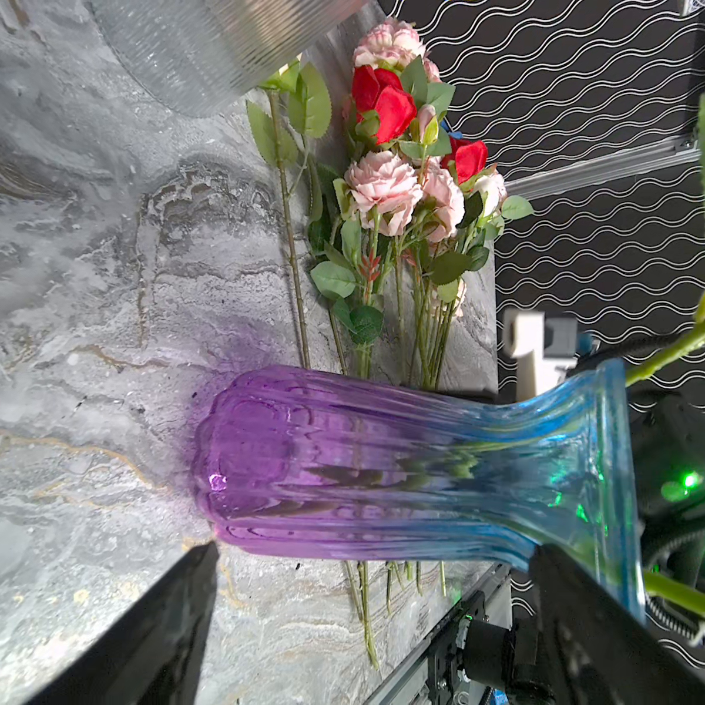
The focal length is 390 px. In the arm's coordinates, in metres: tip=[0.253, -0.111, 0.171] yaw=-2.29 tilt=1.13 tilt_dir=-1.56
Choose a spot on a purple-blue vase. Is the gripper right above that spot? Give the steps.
Purple-blue vase: at (288, 490)
Going straight down, the gripper lands at: (66, 487)
Offset right in the picture ≈ 0.068 m
Offset up in the picture ≈ -0.005 m
Picture right, in the arm's axes = (cos(yaw), sin(yaw)) = (cos(-2.29), sin(-2.29)) = (-0.659, -0.752)
Picture up, in the arm's axes = (-sin(yaw), cos(yaw)) = (0.752, -0.659)
Move = offset right × picture right + offset up × picture up = 0.068 × (-0.659, -0.752) + (-0.005) × (0.752, -0.659) = (-0.049, -0.048) m
Goal = tip + move = (0.253, -0.111) + (-0.049, -0.048) = (0.204, -0.159) m
Distance to move = √((-0.049)² + (-0.048)²) = 0.069 m
Lined up (within 0.02 m)? 0.069 ≥ 0.02, so no
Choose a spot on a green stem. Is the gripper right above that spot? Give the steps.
Green stem: at (272, 94)
Going straight down, the gripper lands at: (66, 487)
Offset right in the picture ≈ 0.105 m
Offset up in the picture ≈ 0.259 m
Picture right, in the arm's axes = (cos(yaw), sin(yaw)) = (cos(-2.29), sin(-2.29)) = (-0.659, -0.752)
Picture up, in the arm's axes = (-sin(yaw), cos(yaw)) = (0.752, -0.659)
Move = offset right × picture right + offset up × picture up = 0.105 × (-0.659, -0.752) + 0.259 × (0.752, -0.659) = (0.126, -0.250) m
Goal = tip + move = (0.253, -0.111) + (0.126, -0.250) = (0.379, -0.361) m
Distance to move = √(0.126² + (-0.250)²) = 0.280 m
Lined up (within 0.02 m)? 0.280 ≥ 0.02, so no
